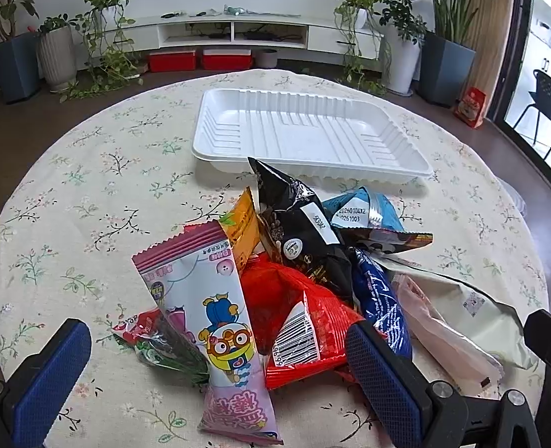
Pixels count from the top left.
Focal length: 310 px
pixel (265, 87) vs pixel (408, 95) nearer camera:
pixel (265, 87)
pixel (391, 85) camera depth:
2.04 m
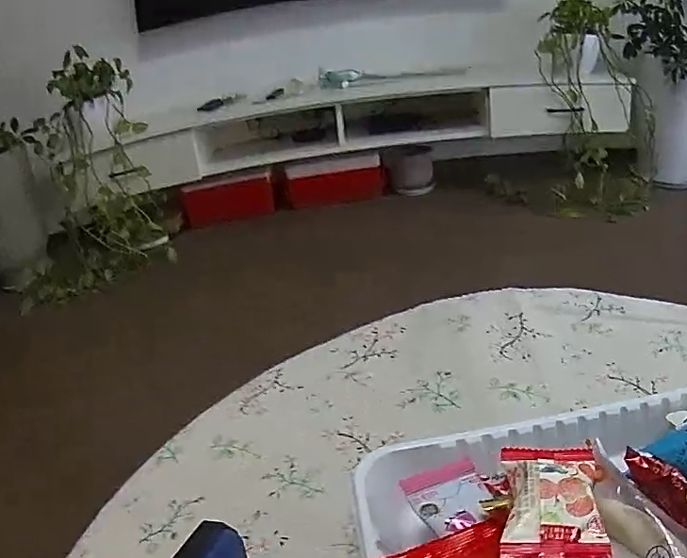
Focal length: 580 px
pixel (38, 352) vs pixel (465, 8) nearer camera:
pixel (38, 352)
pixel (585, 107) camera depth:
1.82 m
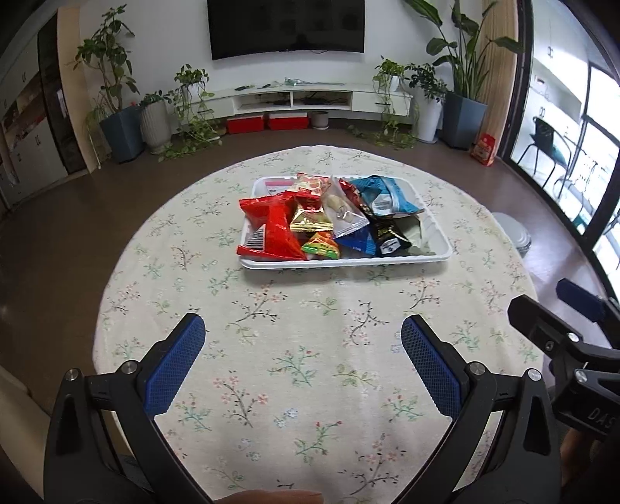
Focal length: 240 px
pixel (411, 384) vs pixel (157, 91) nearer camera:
pixel (411, 384)
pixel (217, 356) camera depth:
0.22 m
